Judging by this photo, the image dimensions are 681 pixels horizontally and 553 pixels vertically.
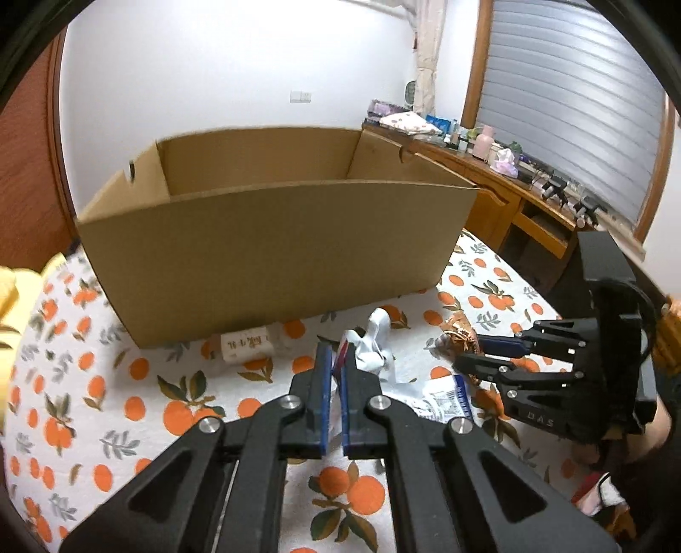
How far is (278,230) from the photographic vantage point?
0.497 ft

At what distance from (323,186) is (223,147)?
0.24 metres

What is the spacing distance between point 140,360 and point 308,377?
0.541 ft

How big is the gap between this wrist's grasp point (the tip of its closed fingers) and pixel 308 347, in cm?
7.8

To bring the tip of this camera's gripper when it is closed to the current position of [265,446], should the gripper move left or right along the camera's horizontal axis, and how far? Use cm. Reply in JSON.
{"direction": "left", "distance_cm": 1.9}

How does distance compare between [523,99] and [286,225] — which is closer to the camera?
[286,225]

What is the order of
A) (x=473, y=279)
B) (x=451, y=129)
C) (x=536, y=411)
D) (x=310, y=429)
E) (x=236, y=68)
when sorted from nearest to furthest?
(x=310, y=429) → (x=536, y=411) → (x=473, y=279) → (x=236, y=68) → (x=451, y=129)

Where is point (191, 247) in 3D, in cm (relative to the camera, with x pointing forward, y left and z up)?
(13.3, 8.5, 2.0)

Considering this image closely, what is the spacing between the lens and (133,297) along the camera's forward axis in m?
0.14

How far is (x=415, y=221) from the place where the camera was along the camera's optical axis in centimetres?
19.5

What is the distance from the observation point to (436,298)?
26.7 centimetres

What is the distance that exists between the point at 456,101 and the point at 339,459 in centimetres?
221.9

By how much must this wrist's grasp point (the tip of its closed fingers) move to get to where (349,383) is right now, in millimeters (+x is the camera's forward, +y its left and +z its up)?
(-37, -4, -3)

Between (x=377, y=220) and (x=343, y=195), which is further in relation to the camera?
(x=377, y=220)

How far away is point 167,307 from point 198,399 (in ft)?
0.22

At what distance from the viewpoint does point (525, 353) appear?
0.568 ft

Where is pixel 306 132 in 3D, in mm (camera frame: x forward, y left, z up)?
(324, 46, 211)

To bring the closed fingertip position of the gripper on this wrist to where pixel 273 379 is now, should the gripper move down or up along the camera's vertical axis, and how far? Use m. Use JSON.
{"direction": "down", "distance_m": 0.035}

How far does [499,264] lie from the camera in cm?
34.0

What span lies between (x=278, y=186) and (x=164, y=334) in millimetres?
142

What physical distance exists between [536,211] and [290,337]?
143.8cm

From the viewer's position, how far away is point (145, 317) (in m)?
0.15

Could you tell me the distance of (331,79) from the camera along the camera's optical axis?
1.63m

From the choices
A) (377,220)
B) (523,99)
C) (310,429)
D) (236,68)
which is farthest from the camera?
(236,68)

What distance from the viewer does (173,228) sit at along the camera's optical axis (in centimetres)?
12.0

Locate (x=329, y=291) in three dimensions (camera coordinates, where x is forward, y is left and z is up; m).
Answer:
(0.211, 0.007, -0.007)

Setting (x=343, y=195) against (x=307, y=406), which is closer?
(x=307, y=406)
